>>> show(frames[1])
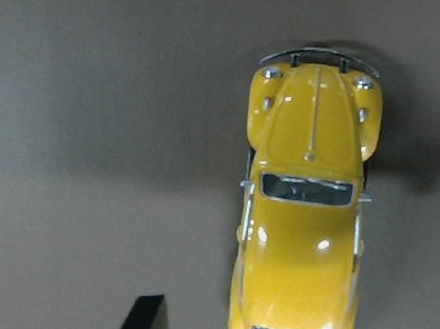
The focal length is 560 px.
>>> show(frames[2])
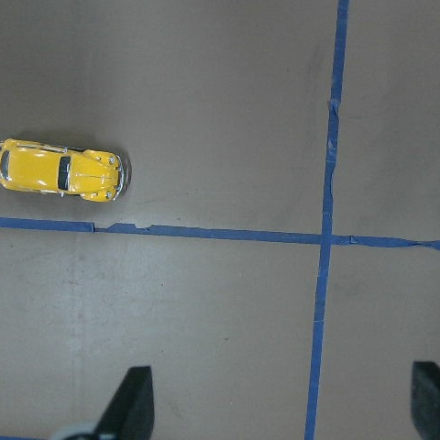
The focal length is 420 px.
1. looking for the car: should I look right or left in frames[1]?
right
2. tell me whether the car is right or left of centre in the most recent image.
left
